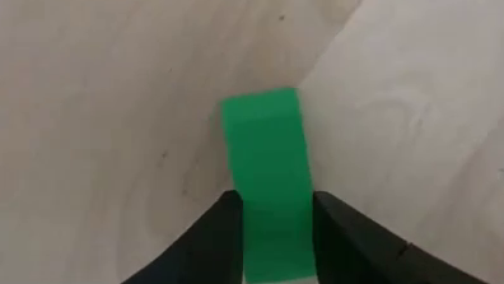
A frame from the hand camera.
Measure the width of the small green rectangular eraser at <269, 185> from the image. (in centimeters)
Somewhere near 1.9 centimeters.
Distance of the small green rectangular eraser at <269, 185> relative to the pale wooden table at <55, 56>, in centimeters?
Somewhere around 6.9 centimeters.
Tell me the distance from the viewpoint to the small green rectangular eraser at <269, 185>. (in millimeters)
Approximately 102 millimeters.
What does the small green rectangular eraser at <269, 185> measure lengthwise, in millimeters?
48 millimeters end to end.
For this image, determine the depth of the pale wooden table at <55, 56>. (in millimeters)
Its depth is about 115 millimeters.
